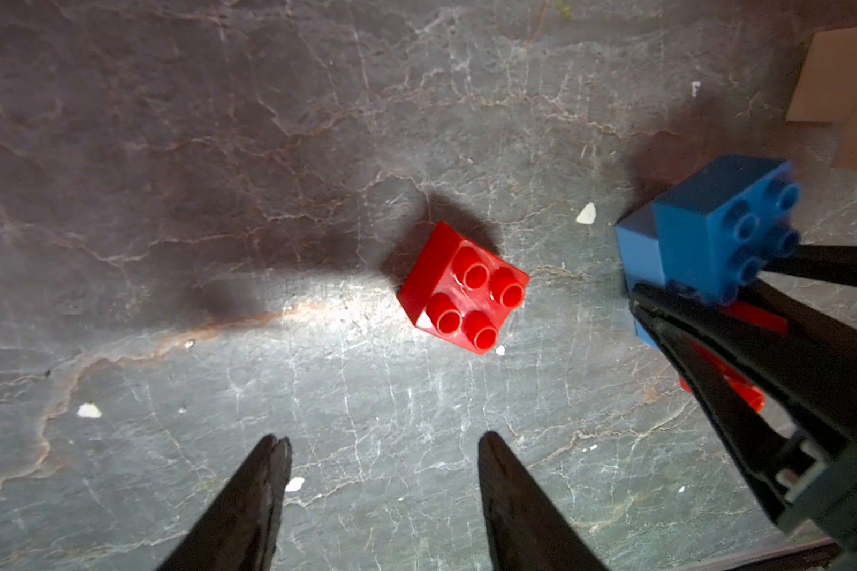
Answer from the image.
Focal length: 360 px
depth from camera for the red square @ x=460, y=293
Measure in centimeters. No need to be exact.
12 cm
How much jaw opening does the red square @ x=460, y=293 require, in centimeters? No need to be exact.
4 cm
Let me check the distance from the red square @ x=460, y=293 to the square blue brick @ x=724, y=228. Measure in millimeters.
87 mm
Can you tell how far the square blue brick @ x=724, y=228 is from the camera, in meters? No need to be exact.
0.12 m
